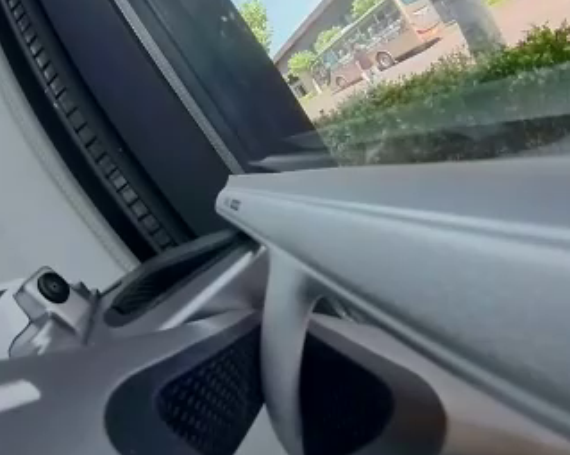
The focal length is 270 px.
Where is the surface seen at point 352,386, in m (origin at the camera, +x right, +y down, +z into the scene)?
(0.020, 0.049, 0.078)

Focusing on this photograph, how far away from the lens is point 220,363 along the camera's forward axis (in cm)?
8.1

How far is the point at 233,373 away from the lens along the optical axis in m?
0.086

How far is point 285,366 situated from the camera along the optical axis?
3.69 inches

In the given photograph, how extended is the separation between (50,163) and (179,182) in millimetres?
148

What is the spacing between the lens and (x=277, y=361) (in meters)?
0.095

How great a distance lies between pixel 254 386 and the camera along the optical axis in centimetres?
9.8

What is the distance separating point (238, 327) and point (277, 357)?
0.70 inches

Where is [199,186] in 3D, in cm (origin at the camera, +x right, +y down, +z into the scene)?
(-6.4, -2.9, 19.4)

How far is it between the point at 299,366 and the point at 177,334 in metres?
0.043

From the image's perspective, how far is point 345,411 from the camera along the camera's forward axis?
0.265 ft

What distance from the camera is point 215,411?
0.262 feet

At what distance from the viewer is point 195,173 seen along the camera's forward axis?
0.192 m

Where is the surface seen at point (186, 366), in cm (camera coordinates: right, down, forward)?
(-2.7, 3.9, 7.0)

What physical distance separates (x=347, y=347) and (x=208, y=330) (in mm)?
45

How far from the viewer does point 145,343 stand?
0.076 m

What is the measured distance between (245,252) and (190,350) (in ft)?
0.164
